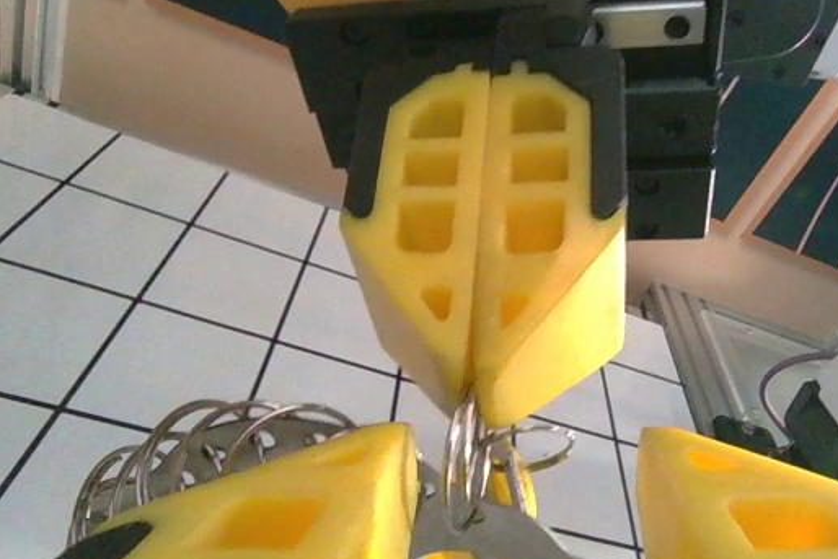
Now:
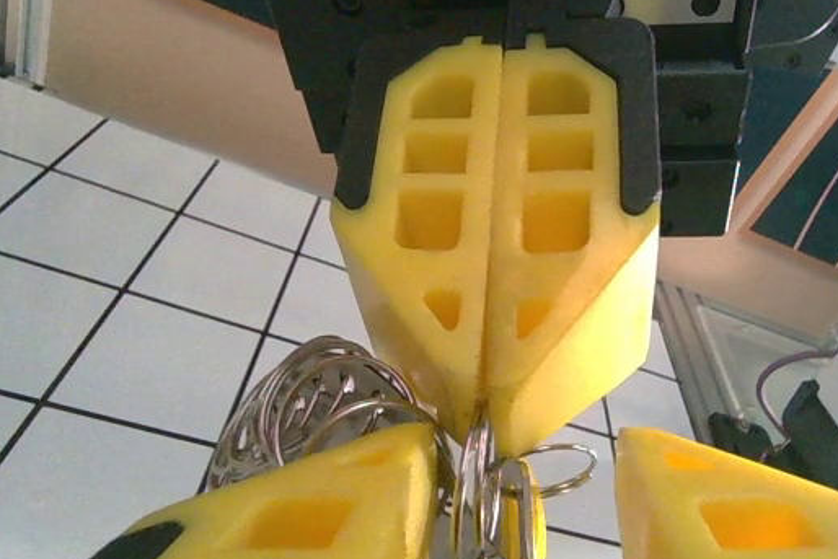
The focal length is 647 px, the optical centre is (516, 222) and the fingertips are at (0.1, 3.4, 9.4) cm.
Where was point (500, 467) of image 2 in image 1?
[489, 444]
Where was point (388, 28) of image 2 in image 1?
[391, 57]
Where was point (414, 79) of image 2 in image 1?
[413, 103]
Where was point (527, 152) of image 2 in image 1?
[510, 166]
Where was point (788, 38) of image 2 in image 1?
[769, 52]
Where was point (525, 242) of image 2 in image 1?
[508, 244]
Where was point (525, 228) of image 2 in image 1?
[508, 233]
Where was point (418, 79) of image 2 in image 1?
[416, 103]
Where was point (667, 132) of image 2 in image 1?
[646, 145]
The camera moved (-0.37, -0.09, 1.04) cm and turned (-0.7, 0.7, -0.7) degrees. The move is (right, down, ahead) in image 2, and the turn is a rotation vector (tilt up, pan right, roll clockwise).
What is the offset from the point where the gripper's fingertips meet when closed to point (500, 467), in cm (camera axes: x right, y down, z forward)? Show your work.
Same point in image 1: (489, 444)
Lens distortion: small
Corrected for the turn = (489, 444) rotated by (0.7, -0.7, 0.7) degrees = (479, 435)
Parallax in y = 435 − 467 = -32 px
Pixels from centre = 435 − 222 = 213 px
Depth = (focal length × move down − pixels from centre × move ahead) / parallax = (647 × (-0.09) − 213 × 1.04) / (-32) = (-58.23 − 221.52) / (-32) = -279.75 / (-32) = 8.7 cm
Right of the camera = (x − centre x) × depth / focal length = (500 − 516) × 8.7 / 647 = -0.2 cm
Down from the camera = (y − centre y) × depth / focal length = (467 − 222) × 8.7 / 647 = 3.3 cm
Offset = (right, down, depth) − fingertips = (-0.2, 3.3, 8.7) − (0.1, 3.4, 9.4) = (-0.3, -0.1, -0.7) cm
Would closing now pinch that exact spot? yes
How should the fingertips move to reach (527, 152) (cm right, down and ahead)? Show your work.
Same point in image 1: (510, 166)
Lens distortion: small
Corrected for the turn = (510, 166) rotated by (0.7, -0.7, 0.7) degrees = (503, 158)
Parallax in x = 503 − 527 = -24 px
Pixels from centre = 503 − 516 = -13 px
Depth = (focal length × move right − pixels from centre × move ahead) / parallax = (647 × (-0.37) − (-13) × 1.04) / (-24) = (-239.39 − (-13.52)) / (-24) = -225.87 / (-24) = 9.4 cm
Right of the camera = (x − centre x) × depth / focal length = (527 − 516) × 9.4 / 647 = 0.2 cm
Down from the camera = (y − centre y) × depth / focal length = (152 − 222) × 9.4 / 647 = -1.0 cm
Offset = (right, down, depth) − fingertips = (0.2, -1.0, 9.4) − (0.1, 3.4, 9.4) = (0.1, -4.4, 0.0) cm
Would closing now pinch that exact spot? no
